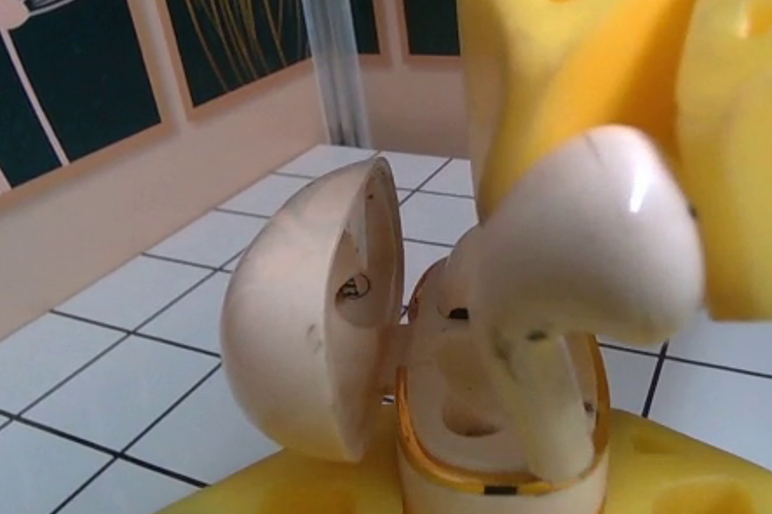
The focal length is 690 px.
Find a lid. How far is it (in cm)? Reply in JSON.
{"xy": [316, 290], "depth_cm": 7.3}
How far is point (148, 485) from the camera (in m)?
0.407
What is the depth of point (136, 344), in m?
0.535
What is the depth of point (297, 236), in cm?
7.7
